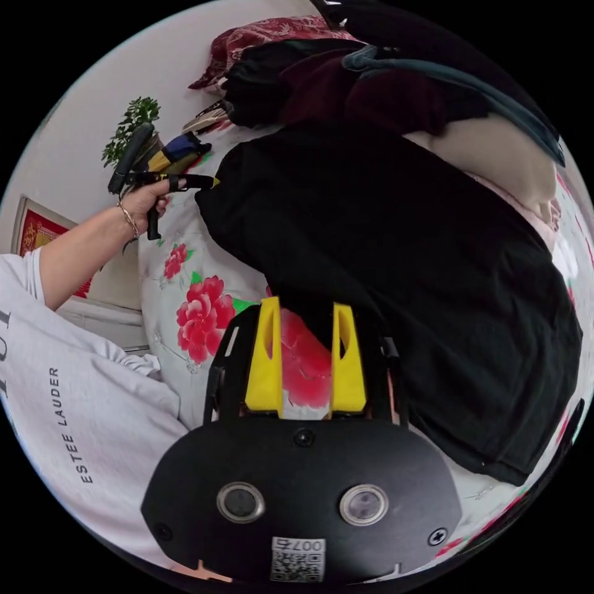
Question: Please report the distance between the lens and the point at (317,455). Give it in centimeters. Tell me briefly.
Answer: From the lens, the point at (317,455) is about 3.8 centimeters away.

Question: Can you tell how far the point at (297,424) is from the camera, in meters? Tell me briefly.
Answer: In this image, the depth of the point at (297,424) is roughly 0.047 meters.

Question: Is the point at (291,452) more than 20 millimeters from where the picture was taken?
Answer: Yes

